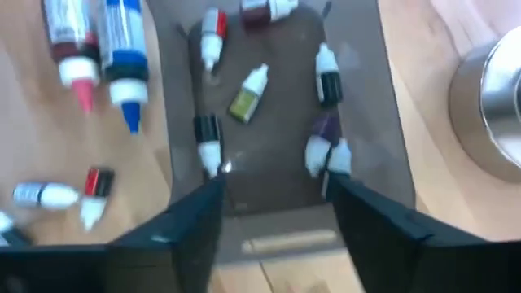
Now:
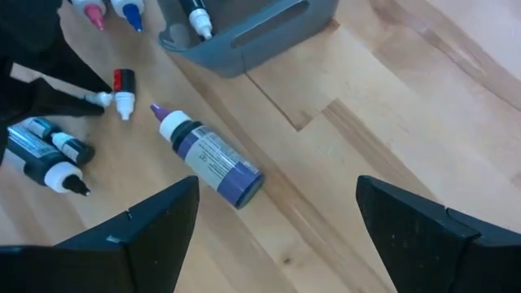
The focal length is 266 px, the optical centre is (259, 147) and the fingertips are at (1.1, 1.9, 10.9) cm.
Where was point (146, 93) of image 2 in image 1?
[122, 198]
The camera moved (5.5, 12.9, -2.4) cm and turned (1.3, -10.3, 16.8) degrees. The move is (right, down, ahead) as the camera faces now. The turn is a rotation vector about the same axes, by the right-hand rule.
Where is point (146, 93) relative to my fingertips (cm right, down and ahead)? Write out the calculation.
In image 1: (122, 198)
Lens distortion: small
Without the rotation = (122, 198) rotated by (-1.3, 10.3, -16.8) degrees = (196, 229)
Disparity in y = 229 - 93 = 136 px
Pixels from centre = 229 - 147 = 82 px
Depth = (focal length * move down - pixels from centre * move ahead) / disparity = (266 * 12.9 - 82 * (-2.4)) / 136 = (3431.4 - (-196.8)) / 136 = 3628.2 / 136 = 26.7 cm
Right of the camera ~ -11.5 cm
Down from the camera ~ -5.5 cm
Offset = (right, down, depth) - fingertips = (-11.5, -5.5, 26.7) - (1.1, 1.9, 10.9) = (-12.6, -7.4, 15.8) cm
Would the fingertips close on that exact spot? no
